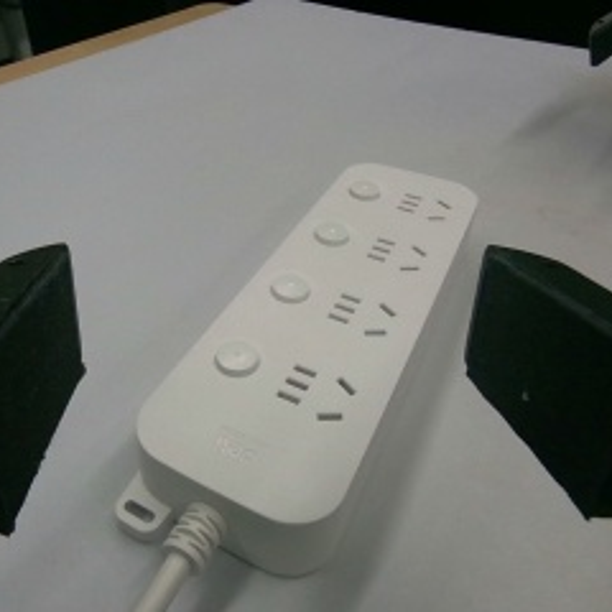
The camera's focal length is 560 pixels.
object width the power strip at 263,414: 66 mm
